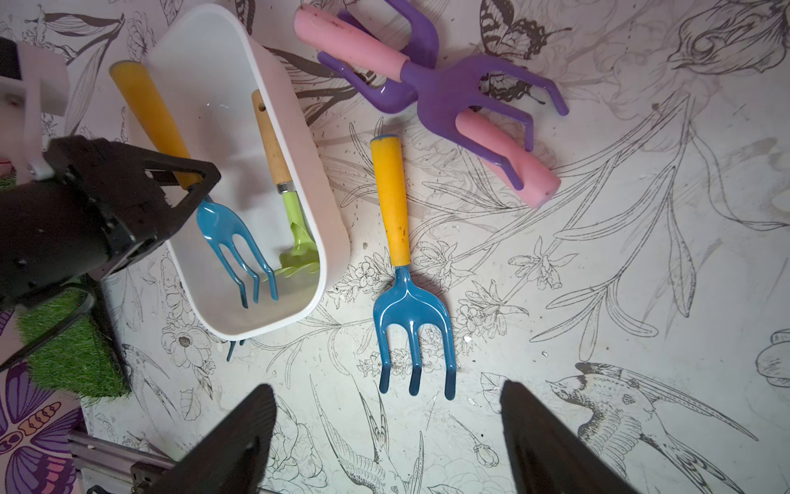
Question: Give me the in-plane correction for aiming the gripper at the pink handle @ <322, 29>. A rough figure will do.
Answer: Left by 53 millimetres / up by 129 millimetres.

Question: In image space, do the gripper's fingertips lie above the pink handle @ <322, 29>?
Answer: No.

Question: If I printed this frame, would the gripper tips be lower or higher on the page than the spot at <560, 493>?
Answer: Higher.

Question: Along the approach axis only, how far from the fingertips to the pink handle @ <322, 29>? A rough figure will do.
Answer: About 198 millimetres.

